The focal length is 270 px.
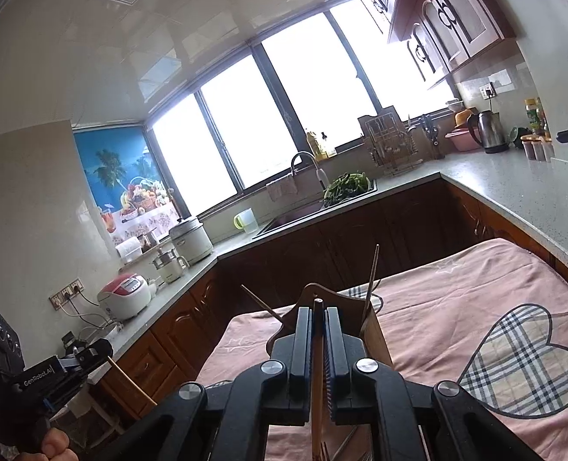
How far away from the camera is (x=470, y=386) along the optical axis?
240mm

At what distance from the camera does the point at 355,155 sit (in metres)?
1.75

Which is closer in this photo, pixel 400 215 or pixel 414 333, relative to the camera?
pixel 414 333

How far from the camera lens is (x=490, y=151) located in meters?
1.02

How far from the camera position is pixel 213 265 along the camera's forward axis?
1.64 meters

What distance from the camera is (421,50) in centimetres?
115.4

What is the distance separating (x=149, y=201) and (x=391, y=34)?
2.31m

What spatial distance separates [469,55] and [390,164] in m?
0.90

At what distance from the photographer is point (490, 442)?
33 millimetres

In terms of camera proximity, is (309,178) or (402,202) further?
(309,178)

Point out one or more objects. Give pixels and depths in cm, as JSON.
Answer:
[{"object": "holder", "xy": [377, 336], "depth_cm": 31.4}]

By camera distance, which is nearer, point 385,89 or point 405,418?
point 405,418

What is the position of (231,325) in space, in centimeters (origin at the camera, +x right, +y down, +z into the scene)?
(-16.2, 27.8, 74.7)

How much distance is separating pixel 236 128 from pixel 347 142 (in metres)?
0.95

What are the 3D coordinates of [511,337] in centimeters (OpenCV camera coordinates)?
(32.3, 15.2, 25.6)

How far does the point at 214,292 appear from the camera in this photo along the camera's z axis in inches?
61.86

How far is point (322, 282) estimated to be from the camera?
1539mm

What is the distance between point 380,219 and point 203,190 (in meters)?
1.75
